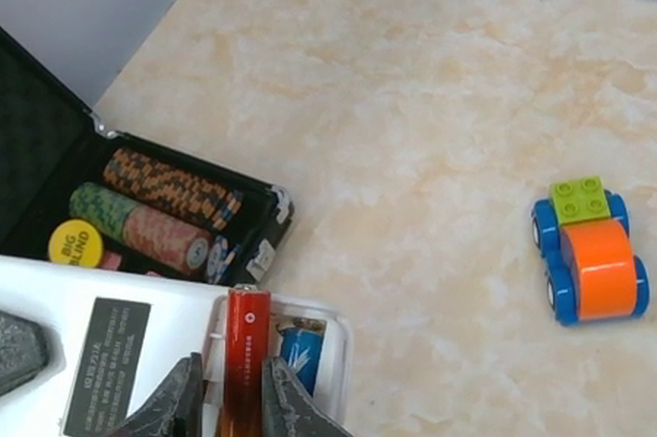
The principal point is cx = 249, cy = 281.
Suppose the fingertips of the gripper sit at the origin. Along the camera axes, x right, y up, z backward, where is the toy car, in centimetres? 21.7, 3.9, -24.2
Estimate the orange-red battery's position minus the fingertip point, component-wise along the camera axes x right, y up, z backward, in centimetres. 0.3, 0.5, 0.5
